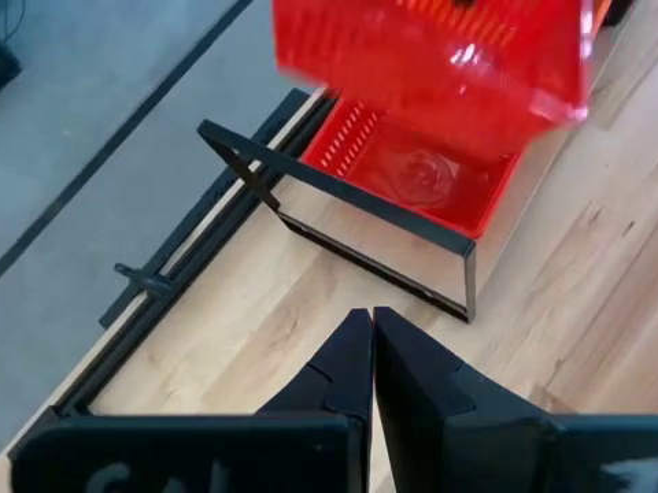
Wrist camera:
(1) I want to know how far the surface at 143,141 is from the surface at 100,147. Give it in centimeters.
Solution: 21.7 centimeters
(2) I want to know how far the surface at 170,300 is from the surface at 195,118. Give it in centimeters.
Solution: 148.5 centimeters
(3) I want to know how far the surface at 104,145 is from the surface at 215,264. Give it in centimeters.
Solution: 168.8 centimeters
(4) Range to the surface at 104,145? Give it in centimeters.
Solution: 187.6 centimeters
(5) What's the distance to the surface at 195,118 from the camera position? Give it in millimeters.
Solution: 1785 millimeters
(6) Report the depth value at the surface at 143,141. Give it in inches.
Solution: 71.6 inches
